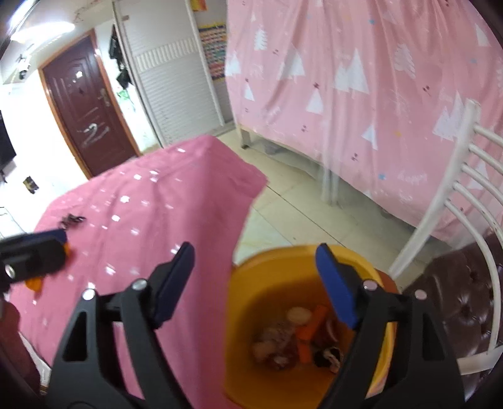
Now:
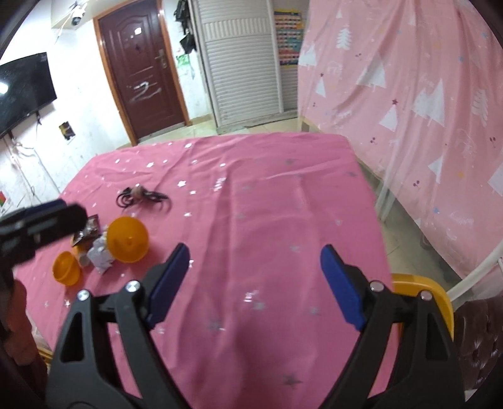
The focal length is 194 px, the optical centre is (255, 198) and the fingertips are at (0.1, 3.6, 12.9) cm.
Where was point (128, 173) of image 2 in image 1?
[69, 208]
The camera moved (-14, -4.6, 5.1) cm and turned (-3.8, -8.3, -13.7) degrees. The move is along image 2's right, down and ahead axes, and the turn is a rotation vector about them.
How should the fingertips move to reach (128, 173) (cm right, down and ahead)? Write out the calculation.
In image 1: (69, 208)
Lens distortion: too large to triangulate
Depth by eye ≈ 26.9 cm
Right of the camera ≈ -20.9 cm
Down from the camera ≈ -4.1 cm
From the fingertips = (right, down, depth) - fingertips = (-20.9, -4.1, 26.9) - (0.1, 3.6, 12.9) = (-21.0, -7.7, 14.0) cm
Is that point where the fingertips would close? no
